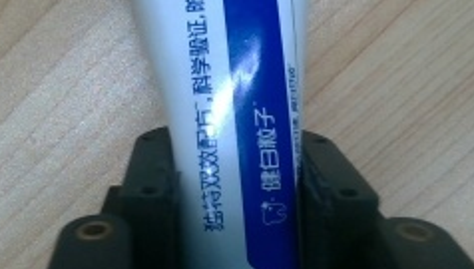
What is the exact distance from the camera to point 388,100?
4.92 inches

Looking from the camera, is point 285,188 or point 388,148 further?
point 388,148

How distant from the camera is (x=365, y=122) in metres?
0.124

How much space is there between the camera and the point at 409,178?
0.408 ft

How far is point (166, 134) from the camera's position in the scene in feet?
0.361

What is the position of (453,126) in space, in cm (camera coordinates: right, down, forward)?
(6.1, -0.2, 12.7)

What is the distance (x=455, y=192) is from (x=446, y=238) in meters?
0.060

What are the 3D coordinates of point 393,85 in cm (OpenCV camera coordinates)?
(4.3, -1.4, 12.5)

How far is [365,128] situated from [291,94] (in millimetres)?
45

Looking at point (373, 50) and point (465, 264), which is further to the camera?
point (373, 50)

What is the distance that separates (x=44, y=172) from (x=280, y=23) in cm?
7.1

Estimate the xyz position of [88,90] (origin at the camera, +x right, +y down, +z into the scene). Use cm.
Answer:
(-4.0, -1.2, 11.4)

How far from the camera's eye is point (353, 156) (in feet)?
0.402

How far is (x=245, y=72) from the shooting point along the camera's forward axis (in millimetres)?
84

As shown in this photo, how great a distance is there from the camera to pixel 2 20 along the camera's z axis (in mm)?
112

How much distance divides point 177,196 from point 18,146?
5.4 cm

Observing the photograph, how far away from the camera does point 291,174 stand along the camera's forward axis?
0.282 feet

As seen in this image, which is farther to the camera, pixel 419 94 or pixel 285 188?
pixel 419 94

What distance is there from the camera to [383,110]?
0.408 feet

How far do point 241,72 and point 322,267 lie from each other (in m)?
0.039
